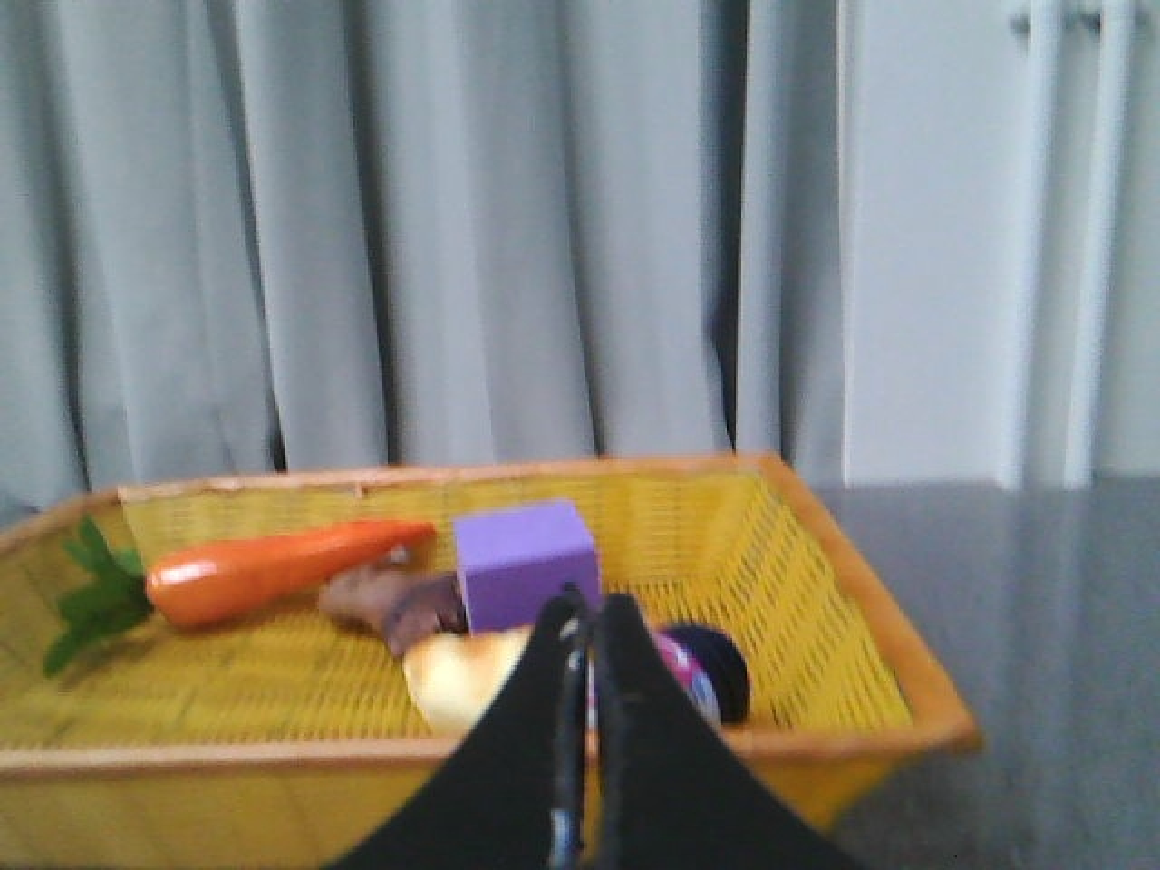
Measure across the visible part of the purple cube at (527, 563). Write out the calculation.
True size ≈ 6.0 cm
Endpoints: (458, 576), (596, 552)
Size in pixels = √((596 - 458)² + (576 - 552)²) = 140 px
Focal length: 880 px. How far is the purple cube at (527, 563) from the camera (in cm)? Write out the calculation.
Distance = focal length · true size / size in pixels = 880 · 6.0 / 140 = 37.7 cm
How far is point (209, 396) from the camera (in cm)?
65.1
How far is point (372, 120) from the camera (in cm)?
65.2
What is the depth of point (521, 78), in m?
0.617
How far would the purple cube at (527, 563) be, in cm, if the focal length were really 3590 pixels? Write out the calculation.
Distance = focal length · true size / size in pixels = 3590 · 6.0 / 140 = 153.9 cm
